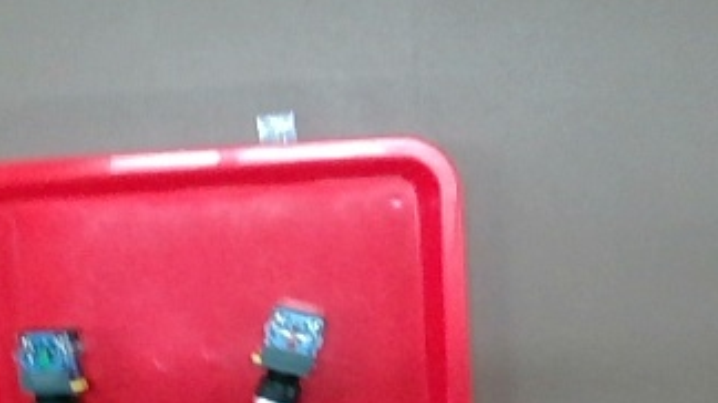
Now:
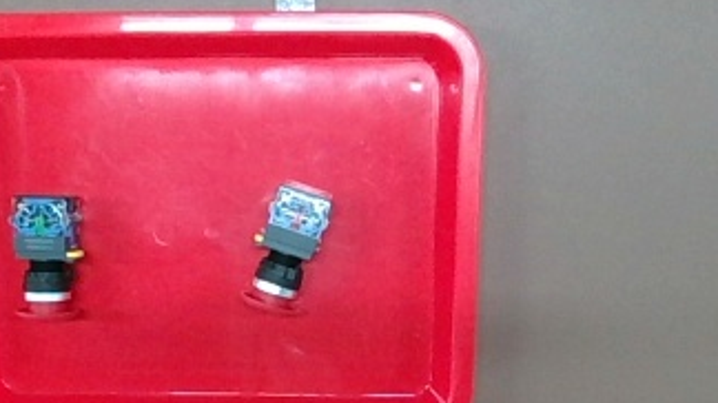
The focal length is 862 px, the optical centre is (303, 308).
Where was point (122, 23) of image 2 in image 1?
[114, 163]
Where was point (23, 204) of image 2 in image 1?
[26, 340]
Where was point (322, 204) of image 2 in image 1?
[315, 322]
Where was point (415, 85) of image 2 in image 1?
[396, 202]
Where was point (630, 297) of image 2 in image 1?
[619, 390]
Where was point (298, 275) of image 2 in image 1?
[296, 392]
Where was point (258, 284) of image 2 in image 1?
[258, 402]
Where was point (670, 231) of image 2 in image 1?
[651, 324]
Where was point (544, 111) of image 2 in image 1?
[520, 219]
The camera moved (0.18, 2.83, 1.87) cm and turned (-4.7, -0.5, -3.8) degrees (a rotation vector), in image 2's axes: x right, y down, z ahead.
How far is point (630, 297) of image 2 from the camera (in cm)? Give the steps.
In image 1: (619, 390)
Lens distortion: small
Corrected for the turn = (619, 390) rotated by (4.7, 0.5, 3.8) degrees = (622, 340)
Shift in y = 340 − 297 = 43 px
Pixels from centre = 340 − 308 = 32 px
Depth = (focal length × move down − pixels from centre × move ahead) ÷ shift = (862 × 2.83 − 32 × 1.87) ÷ 43 = (2439.46 − 59.84) ÷ 43 = 2379.62 ÷ 43 = 55.3 cm
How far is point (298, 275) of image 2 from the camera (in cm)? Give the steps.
In image 1: (296, 392)
Lens distortion: small
Corrected for the turn = (296, 392) rotated by (4.7, 0.5, 3.8) degrees = (300, 321)
Shift in y = 321 − 275 = 46 px
Pixels from centre = 321 − 308 = 13 px
Depth = (focal length × move down − pixels from centre × move ahead) ÷ shift = (862 × 2.83 − 13 × 1.87) ÷ 46 = (2439.46 − 24.31) ÷ 46 = 2415.15 ÷ 46 = 52.5 cm
